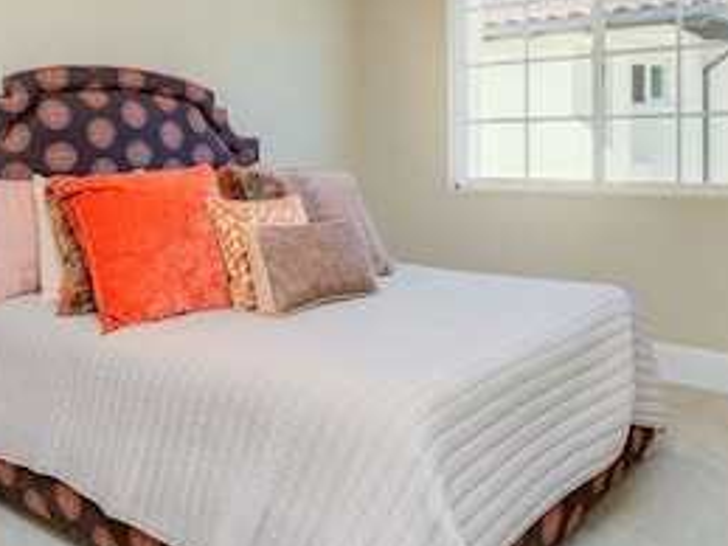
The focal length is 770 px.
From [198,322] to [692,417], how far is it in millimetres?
2144

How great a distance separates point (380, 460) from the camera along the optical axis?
1610 mm

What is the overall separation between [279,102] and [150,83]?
934mm

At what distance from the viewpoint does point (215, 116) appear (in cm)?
372

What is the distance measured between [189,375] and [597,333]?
1.22 metres

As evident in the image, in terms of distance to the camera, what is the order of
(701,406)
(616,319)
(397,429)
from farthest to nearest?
(701,406)
(616,319)
(397,429)

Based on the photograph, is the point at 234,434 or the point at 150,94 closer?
the point at 234,434

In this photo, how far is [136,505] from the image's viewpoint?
2.06 meters

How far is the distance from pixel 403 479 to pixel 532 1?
10.4 feet

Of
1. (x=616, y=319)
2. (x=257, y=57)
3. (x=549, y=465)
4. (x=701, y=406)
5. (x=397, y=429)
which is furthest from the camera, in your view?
(x=257, y=57)

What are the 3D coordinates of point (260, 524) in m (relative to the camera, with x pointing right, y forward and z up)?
(-0.22, 1.76, -0.53)

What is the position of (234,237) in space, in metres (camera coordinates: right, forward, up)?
(-0.42, 2.57, 0.13)

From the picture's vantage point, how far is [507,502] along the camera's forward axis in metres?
1.85

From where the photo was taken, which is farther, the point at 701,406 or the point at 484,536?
the point at 701,406

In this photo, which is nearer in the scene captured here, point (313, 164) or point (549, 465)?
point (549, 465)

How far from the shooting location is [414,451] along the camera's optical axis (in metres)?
1.60

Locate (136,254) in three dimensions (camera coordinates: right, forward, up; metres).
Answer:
(-0.70, 2.43, 0.07)

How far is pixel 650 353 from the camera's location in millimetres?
2689

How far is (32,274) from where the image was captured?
279 centimetres

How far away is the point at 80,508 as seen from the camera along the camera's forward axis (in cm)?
229

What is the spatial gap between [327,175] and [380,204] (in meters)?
1.46

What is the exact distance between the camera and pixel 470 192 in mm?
4344

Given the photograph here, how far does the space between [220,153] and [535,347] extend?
7.08ft
